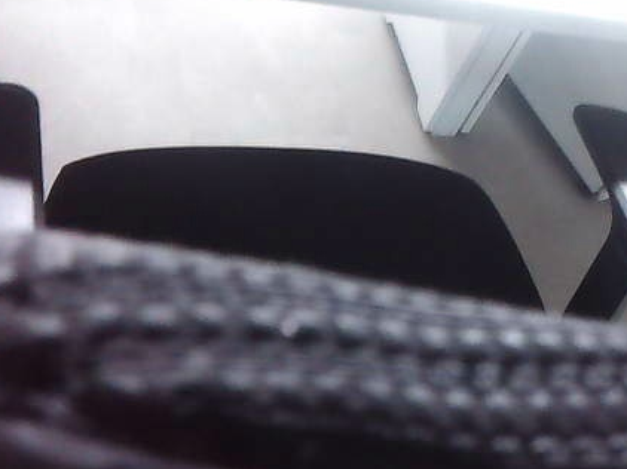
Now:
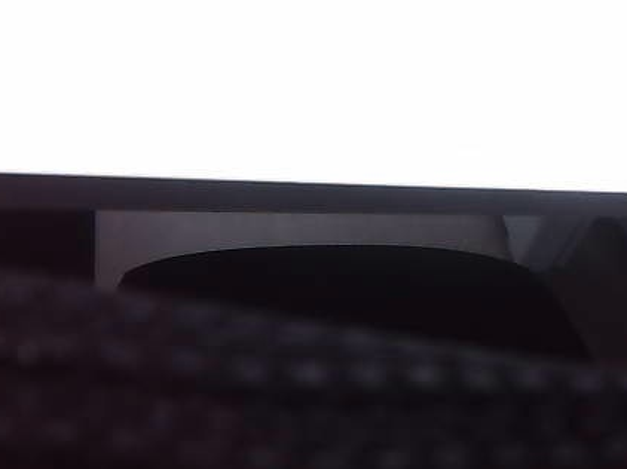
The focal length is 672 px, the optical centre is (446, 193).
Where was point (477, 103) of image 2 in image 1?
out of view
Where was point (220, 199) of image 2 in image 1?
out of view
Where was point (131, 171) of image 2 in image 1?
out of view
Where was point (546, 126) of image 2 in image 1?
out of view
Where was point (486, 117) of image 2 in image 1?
out of view
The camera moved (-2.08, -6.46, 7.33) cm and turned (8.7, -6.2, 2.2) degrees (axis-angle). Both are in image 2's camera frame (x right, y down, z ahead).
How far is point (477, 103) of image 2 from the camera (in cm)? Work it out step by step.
In image 1: out of view, so can't triangulate
Depth ≈ 47.5 cm
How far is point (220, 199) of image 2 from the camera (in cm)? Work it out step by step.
In image 1: out of view, so can't triangulate
Depth ≈ 36.5 cm
